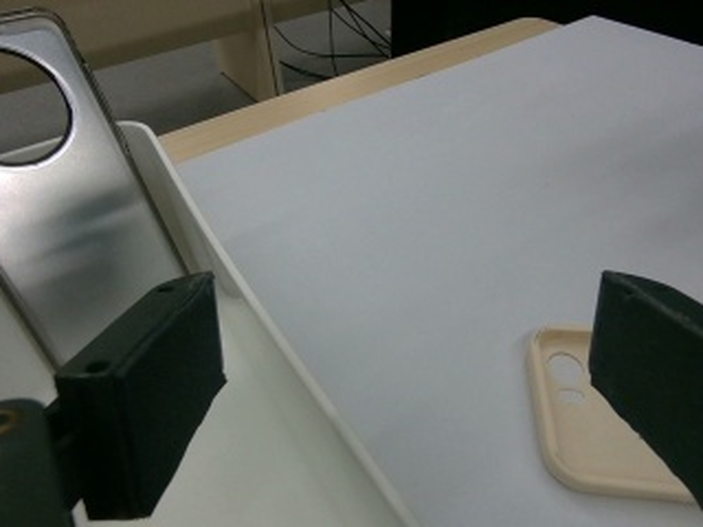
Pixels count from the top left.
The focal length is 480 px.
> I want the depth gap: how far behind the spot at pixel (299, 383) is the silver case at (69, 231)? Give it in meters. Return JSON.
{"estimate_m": 0.102}
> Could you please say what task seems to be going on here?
A gripper seems to be sorting or moving phone cases between a table and a white container.
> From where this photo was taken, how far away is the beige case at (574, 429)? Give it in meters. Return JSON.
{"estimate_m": 0.215}
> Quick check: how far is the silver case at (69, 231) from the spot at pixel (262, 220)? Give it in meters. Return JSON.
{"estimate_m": 0.125}
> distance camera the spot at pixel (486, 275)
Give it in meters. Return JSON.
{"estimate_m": 0.289}
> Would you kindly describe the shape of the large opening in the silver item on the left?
The opening is round.
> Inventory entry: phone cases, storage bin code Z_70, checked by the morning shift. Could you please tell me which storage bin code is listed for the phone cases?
Z_70
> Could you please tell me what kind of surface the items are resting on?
A table with a white top
